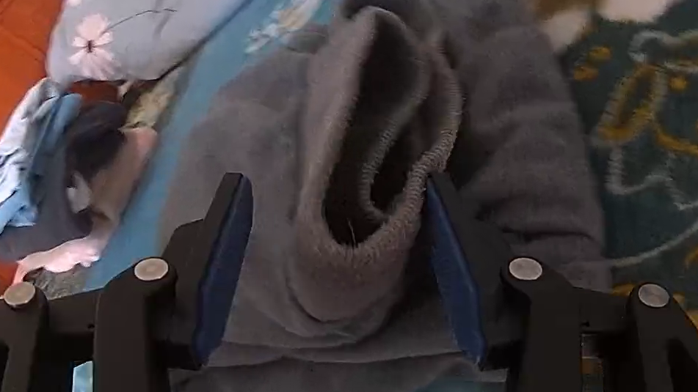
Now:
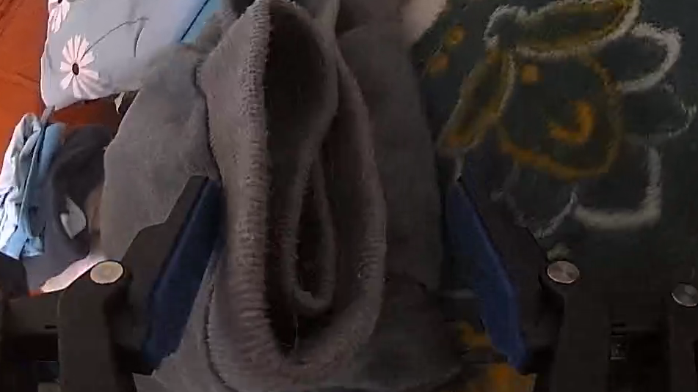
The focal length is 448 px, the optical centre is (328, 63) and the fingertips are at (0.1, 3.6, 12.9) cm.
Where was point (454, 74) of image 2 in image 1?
[604, 81]
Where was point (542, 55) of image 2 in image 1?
[688, 70]
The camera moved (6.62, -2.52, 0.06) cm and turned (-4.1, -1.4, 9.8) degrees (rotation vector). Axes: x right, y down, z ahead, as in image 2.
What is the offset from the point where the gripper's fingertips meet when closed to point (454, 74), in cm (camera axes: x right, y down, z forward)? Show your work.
Match in image 1: (604, 81)
Lens distortion: too large to triangulate
Depth ≈ 14.5 cm
Right of the camera = (x - centre x) * depth / focal length = (454 - 328) * 14.5 / 448 = 4.1 cm
Down from the camera = (y - centre y) * depth / focal length = (74 - 63) * 14.5 / 448 = 0.4 cm
Offset = (right, down, depth) - fingertips = (4.1, 0.4, 14.5) - (0.1, 3.6, 12.9) = (4.0, -3.2, 1.6) cm
Between the fingers? no
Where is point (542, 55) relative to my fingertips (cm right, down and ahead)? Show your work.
Match in image 1: (688, 70)
Lens distortion: too large to triangulate
Depth ≈ 11.6 cm
Right of the camera ≈ 6.0 cm
Down from the camera ≈ -0.2 cm
Offset = (right, down, depth) - fingertips = (6.0, -0.2, 11.6) - (0.1, 3.6, 12.9) = (5.9, -3.8, -1.3) cm
Between the fingers? no
